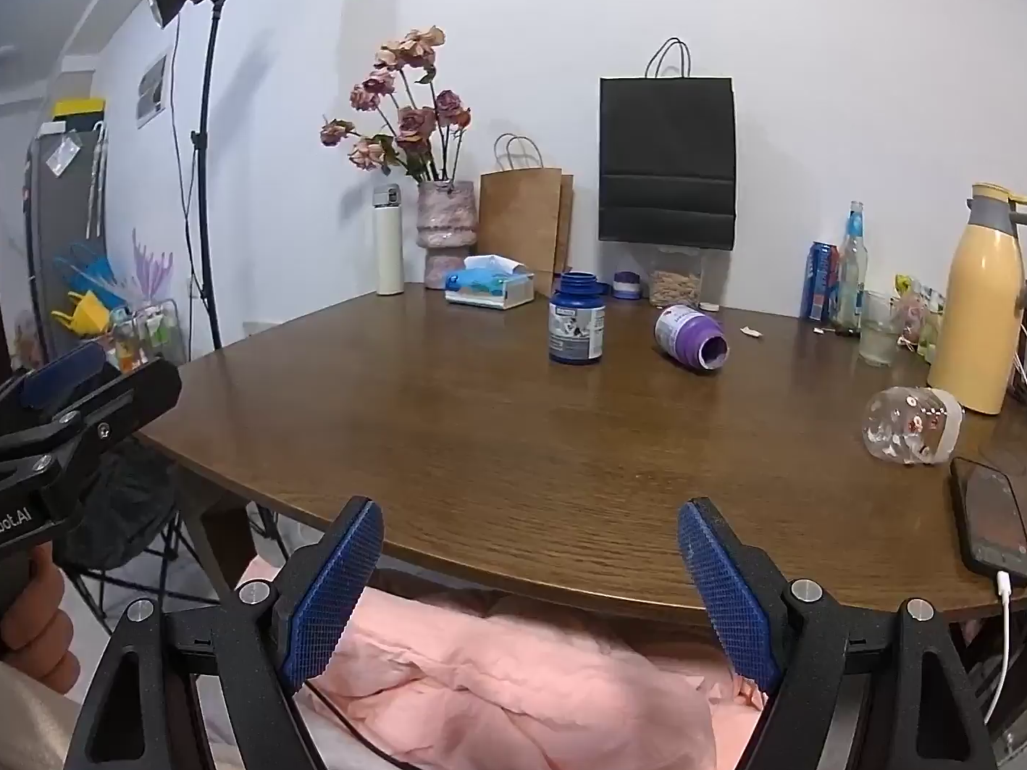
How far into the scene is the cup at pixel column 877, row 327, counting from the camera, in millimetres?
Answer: The depth is 526 mm.
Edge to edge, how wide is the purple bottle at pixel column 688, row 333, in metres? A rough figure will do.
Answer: Somewhere near 0.06 m.
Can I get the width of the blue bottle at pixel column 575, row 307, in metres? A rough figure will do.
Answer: Just about 0.06 m.
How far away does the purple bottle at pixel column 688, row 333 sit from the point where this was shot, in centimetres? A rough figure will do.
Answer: 48 cm or so.
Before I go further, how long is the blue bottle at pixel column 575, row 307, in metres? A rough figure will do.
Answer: That's around 0.10 m.
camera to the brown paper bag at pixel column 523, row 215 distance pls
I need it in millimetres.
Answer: It's roughly 862 mm from the lens.
